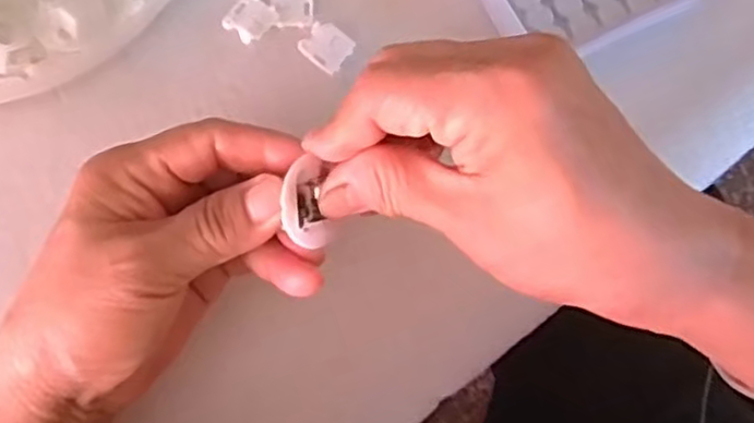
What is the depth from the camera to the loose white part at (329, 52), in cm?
33.2
